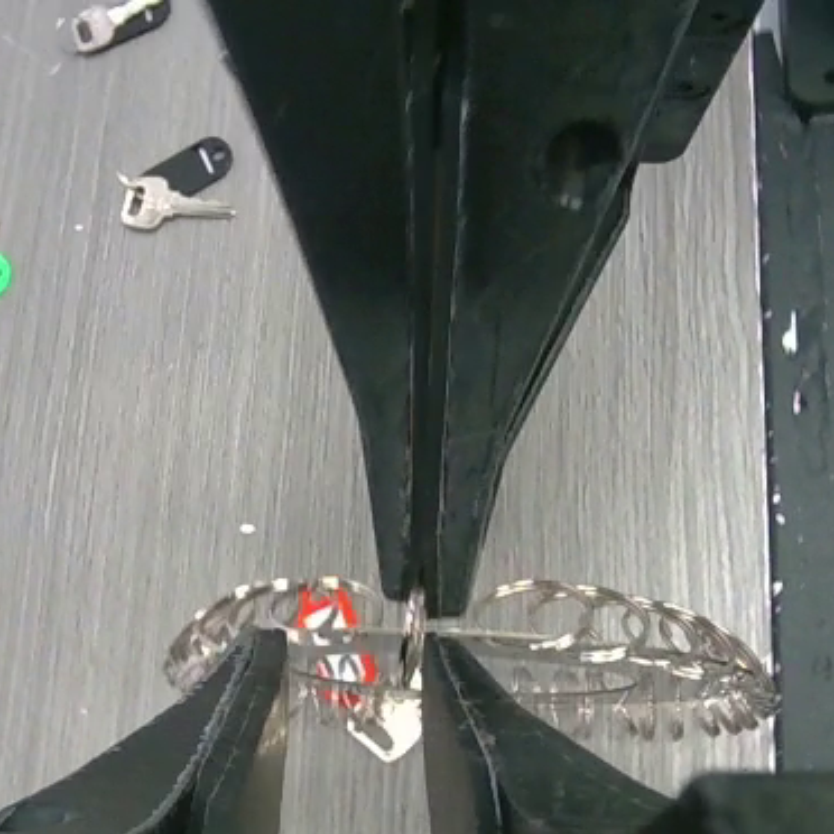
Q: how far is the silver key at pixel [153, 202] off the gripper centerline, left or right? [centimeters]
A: 9.1 centimetres left
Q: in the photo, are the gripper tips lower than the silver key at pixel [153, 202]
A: yes
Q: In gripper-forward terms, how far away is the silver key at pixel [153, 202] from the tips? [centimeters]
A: 28.3 centimetres
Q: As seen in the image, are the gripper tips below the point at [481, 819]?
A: no
